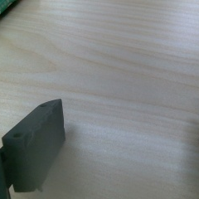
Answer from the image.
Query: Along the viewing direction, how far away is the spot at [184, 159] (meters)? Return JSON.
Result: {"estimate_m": 0.093}
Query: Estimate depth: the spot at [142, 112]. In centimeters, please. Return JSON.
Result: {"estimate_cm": 10.9}
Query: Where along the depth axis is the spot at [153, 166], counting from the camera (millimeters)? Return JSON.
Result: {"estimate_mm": 94}
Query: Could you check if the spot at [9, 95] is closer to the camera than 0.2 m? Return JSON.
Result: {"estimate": true}
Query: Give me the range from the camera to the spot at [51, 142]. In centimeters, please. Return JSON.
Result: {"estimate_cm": 7.9}
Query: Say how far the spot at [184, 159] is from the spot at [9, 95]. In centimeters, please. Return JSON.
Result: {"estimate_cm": 11.4}
